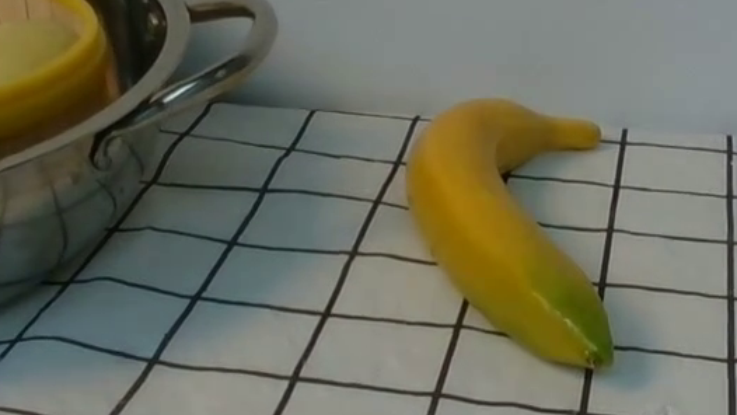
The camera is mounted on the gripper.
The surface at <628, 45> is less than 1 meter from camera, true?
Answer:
yes
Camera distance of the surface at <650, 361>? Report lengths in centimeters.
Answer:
Around 42.1 centimeters.
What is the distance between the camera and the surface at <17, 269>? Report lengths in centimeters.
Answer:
Roughly 44.7 centimeters from the viewpoint.
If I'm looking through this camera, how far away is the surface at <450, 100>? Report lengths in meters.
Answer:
That's 0.593 meters.
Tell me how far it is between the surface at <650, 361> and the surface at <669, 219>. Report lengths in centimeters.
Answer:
Looks like 10.3 centimeters.
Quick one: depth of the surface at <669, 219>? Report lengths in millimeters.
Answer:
That's 508 millimeters.
